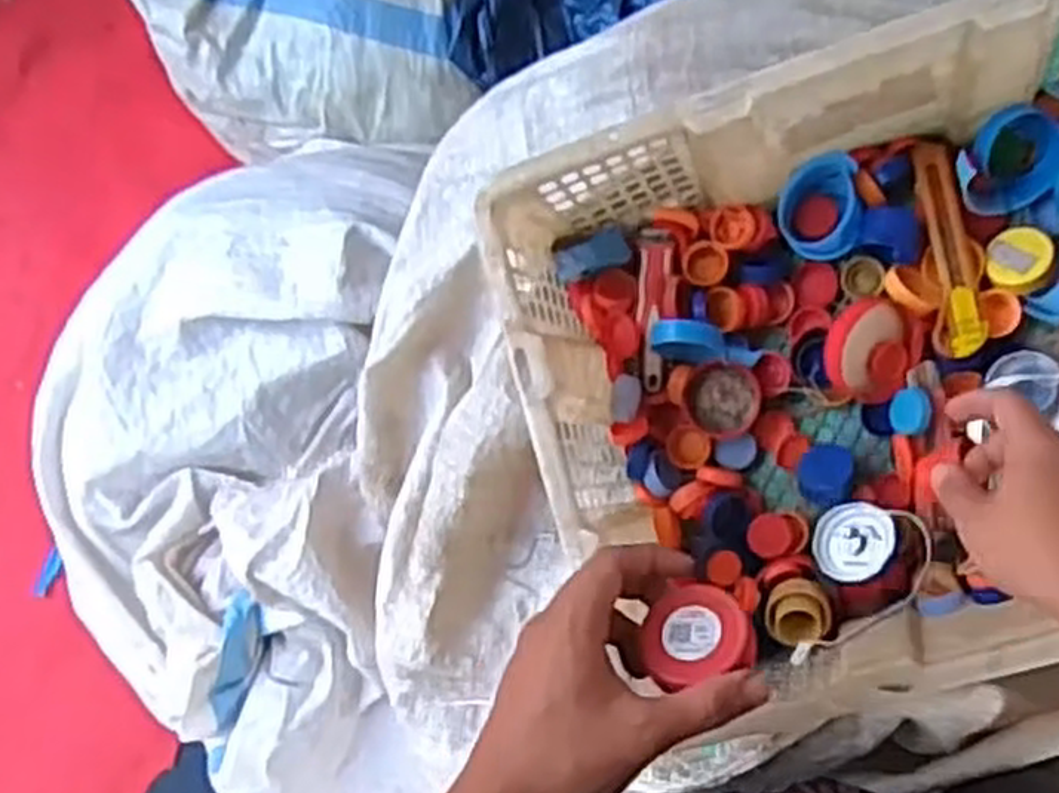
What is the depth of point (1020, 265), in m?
0.73
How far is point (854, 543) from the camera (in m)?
0.74
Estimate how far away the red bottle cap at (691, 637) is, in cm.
52.5
